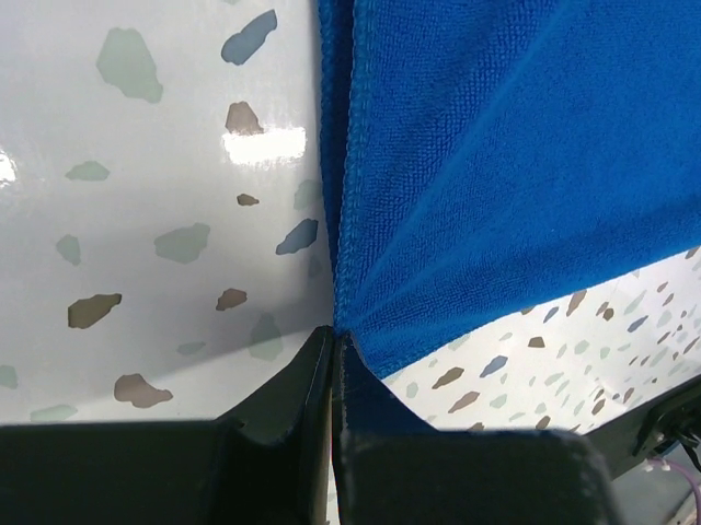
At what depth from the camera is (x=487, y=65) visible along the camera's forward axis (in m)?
0.132

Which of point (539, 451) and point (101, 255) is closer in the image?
point (539, 451)

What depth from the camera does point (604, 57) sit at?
0.152 meters

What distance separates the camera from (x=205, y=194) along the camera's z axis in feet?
0.381

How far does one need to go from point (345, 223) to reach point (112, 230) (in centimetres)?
6.6

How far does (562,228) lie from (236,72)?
14.8 cm

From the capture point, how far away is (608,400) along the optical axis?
34.8cm

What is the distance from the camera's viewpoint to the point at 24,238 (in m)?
0.102

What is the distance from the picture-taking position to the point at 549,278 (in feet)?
0.640

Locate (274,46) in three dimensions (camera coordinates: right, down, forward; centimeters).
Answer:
(-2.1, -5.5, 10.5)

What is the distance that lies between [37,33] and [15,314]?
69 mm

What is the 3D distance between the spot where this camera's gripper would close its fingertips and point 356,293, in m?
0.017

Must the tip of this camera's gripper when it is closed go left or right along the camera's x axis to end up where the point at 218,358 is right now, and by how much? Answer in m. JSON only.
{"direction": "left", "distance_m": 0.040}

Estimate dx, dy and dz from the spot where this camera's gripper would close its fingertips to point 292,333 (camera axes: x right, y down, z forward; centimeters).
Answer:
(-1.5, 0.0, 0.7)

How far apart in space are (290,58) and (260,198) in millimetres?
39

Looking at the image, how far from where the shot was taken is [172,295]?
0.416ft

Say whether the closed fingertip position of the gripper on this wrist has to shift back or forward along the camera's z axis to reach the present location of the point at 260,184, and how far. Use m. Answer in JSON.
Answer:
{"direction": "back", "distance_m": 0.026}

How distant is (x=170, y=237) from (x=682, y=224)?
257mm

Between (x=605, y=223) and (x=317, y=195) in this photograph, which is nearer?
(x=317, y=195)

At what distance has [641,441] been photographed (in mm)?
431

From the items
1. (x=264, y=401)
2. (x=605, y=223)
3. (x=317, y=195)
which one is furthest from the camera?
(x=605, y=223)

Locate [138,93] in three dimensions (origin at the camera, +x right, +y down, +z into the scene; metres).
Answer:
(-0.050, -0.040, 0.097)

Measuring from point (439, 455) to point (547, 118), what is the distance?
0.153m

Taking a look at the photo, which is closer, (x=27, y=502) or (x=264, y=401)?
(x=27, y=502)

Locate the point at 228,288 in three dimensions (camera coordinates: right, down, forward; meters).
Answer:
(-0.041, 0.007, 0.134)

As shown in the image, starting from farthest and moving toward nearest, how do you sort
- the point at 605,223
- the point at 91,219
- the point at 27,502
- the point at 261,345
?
the point at 605,223 → the point at 261,345 → the point at 91,219 → the point at 27,502

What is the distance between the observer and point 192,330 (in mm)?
136
